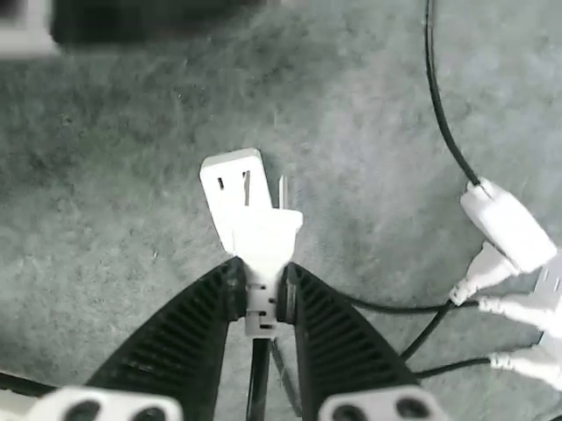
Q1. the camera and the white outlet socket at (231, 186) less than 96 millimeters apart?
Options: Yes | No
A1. No

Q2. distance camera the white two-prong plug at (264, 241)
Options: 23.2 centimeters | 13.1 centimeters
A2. 13.1 centimeters

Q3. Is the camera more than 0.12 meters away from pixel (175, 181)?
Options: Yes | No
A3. Yes

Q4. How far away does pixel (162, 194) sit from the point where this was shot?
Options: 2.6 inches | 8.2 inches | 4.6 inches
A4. 8.2 inches

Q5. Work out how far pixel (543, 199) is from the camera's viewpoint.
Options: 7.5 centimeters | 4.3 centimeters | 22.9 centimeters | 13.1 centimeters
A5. 22.9 centimeters

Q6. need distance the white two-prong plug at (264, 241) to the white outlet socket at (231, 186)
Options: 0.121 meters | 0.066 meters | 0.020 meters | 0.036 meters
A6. 0.066 meters

